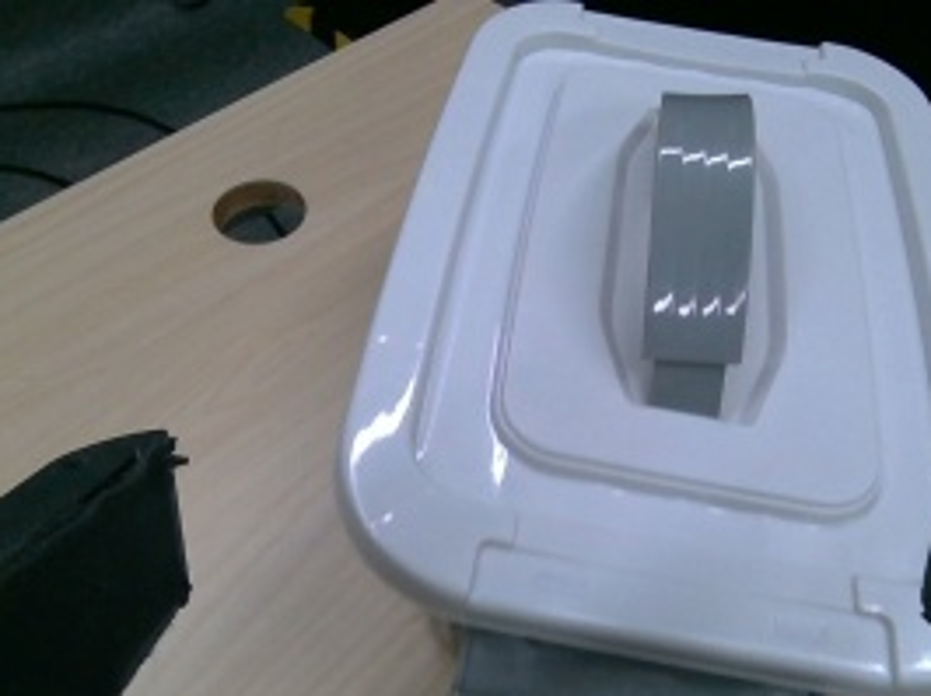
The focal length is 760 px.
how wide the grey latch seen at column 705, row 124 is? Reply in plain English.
Looks like 2.4 centimeters.
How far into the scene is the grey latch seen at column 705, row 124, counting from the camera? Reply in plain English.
That's 19.4 centimeters.
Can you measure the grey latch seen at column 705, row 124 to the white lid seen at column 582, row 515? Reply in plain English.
Roughly 10.5 centimeters.
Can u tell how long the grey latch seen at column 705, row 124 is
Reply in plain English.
Around 8.2 centimeters, longest side.
